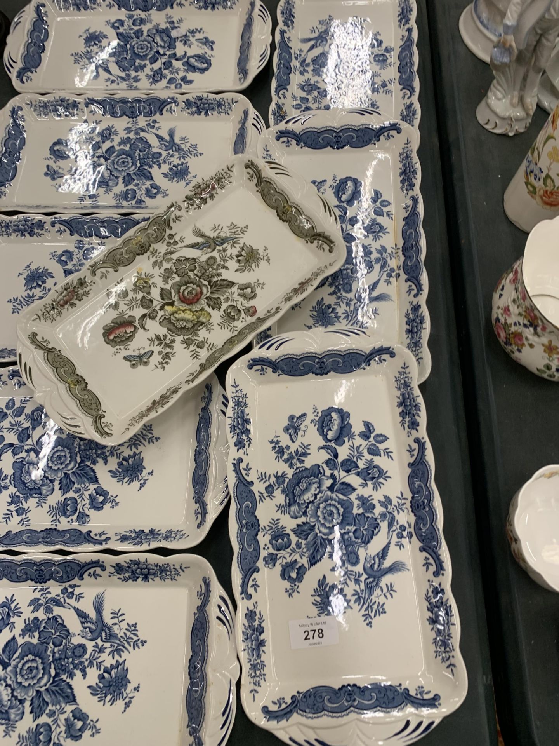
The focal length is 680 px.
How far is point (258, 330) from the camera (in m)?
0.52
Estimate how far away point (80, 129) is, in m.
0.66
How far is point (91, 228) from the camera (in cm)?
58.7
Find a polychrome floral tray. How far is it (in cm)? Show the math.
Location: (177, 297)
Opposite edges: (38, 400), (317, 194)
Apparent size = √((317 − 38)² + (400 − 194)²) = 347 px
Physical size ≈ 28.5 cm
Distance = focal length × physical size ÷ apparent size = 680 × 28.5 ÷ 347 = 55.9 cm
